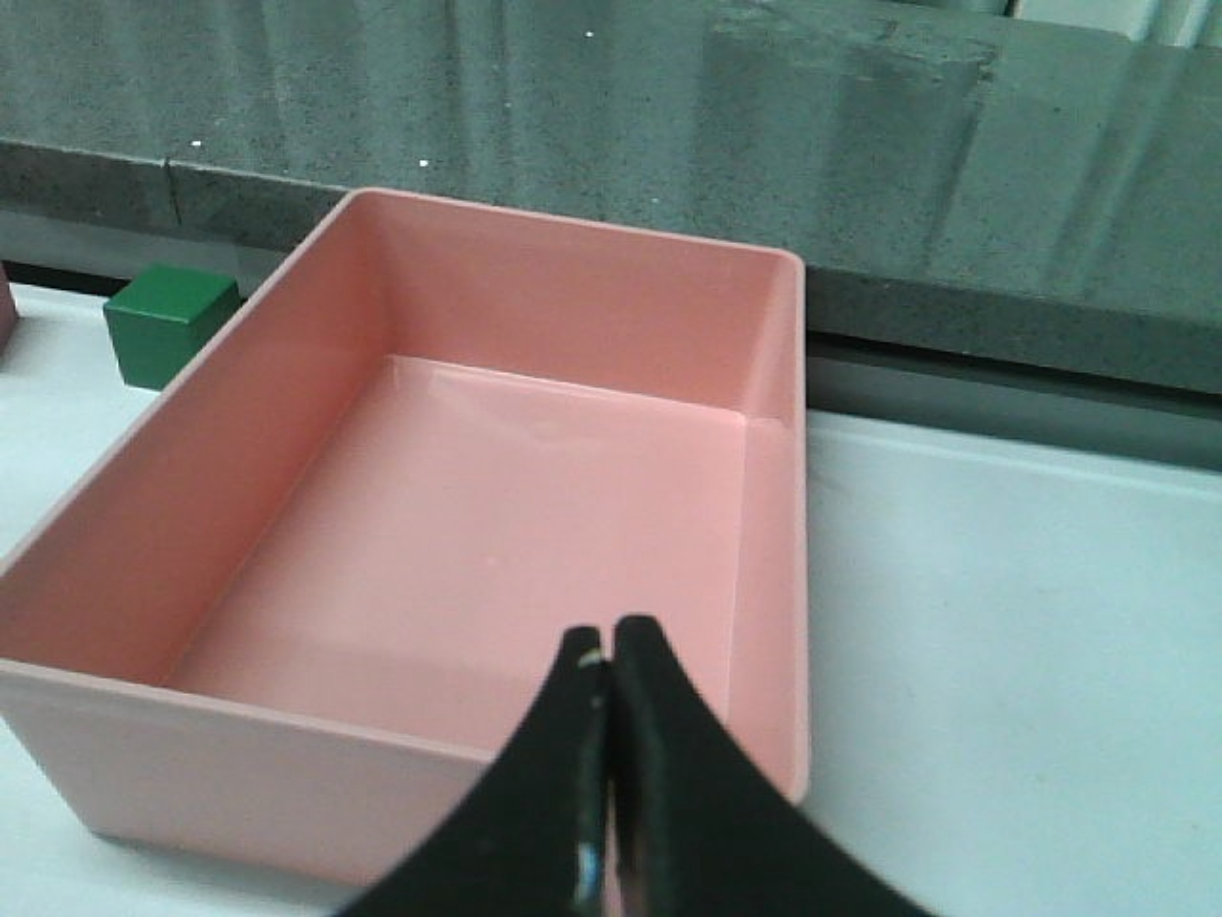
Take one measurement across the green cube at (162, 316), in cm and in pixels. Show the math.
Actual size ≈ 6.6 cm
Opposite edges: (118, 361), (206, 273)
Apparent size = √((206 - 118)² + (361 - 273)²) = 124 px
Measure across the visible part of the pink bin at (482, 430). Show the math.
Actual size ≈ 25.2 cm
Opposite edges: (33, 536), (804, 536)
Apparent size = 804 - 33 = 771 px
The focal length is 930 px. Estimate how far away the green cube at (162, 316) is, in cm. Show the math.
Distance from the camera = focal length · actual size / apparent size = 930 · 6.6 / 124 = 49.5 cm
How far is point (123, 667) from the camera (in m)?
0.341
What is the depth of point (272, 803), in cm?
28.2
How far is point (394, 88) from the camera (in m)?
0.647
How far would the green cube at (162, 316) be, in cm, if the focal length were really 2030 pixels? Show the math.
Distance from the camera = focal length · actual size / apparent size = 2030 · 6.6 / 124 = 108.0 cm
